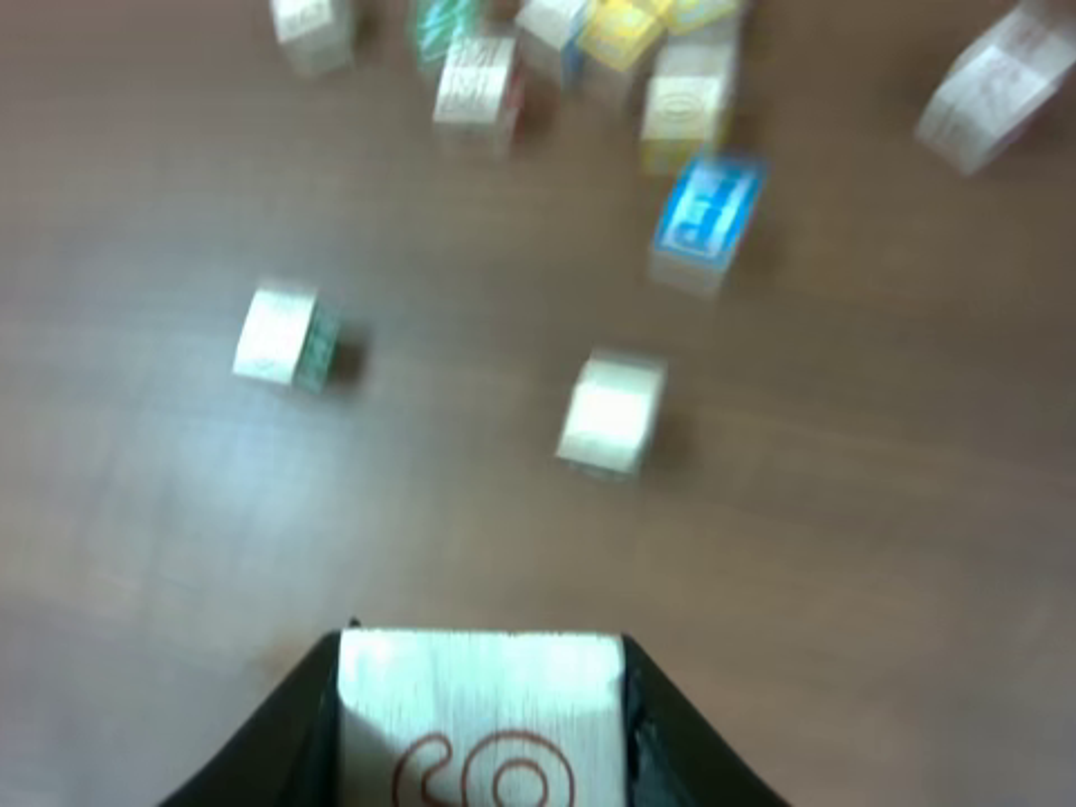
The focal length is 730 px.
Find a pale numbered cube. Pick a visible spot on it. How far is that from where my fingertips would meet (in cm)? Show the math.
Where the fingertips would meet: at (480, 669), depth ≈ 9.5 cm
Pale numbered cube: at (610, 422), depth ≈ 27.3 cm
Ahead = object depth − fingertip depth = 27.3 − 9.5 = 17.8 cm
Right of the fingertips ≈ 4.9 cm
Down from the fingertips ≈ -2.7 cm
Distance = √(ahead² + right² + down²) = √(17.8² + 4.9² + (-2.7)²) = 18.7 cm
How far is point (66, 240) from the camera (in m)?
0.394
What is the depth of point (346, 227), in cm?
35.5
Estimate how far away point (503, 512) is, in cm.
30.4
